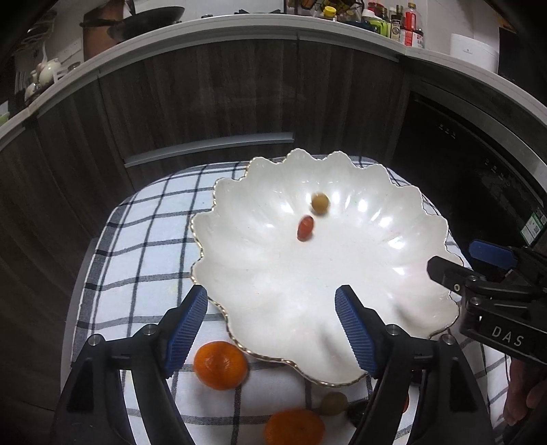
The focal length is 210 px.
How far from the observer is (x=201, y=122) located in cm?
54.0

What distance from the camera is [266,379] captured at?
15.4 centimetres

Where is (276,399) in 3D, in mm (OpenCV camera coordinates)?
(5, 145, 140)

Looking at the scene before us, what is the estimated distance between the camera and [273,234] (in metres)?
0.26

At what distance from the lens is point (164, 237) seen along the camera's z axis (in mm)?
261

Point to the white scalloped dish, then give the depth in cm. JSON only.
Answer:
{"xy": [273, 291], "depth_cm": 20.9}

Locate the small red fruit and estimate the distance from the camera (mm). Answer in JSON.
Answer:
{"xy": [305, 228], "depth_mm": 244}

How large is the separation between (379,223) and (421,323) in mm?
154

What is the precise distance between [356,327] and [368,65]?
724 millimetres

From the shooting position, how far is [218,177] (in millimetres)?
352

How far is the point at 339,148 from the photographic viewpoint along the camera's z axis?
0.69 meters

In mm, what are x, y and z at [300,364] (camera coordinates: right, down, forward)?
(20, 87, 119)

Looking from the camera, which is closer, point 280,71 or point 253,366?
point 253,366

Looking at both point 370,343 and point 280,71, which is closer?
point 370,343

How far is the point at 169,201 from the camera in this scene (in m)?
0.31

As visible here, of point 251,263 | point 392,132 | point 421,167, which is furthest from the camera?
point 392,132

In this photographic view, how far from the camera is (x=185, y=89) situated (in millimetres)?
451

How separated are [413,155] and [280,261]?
658 millimetres

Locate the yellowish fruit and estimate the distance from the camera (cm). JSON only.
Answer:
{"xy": [319, 203], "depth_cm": 27.2}

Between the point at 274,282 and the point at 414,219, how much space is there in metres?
0.20
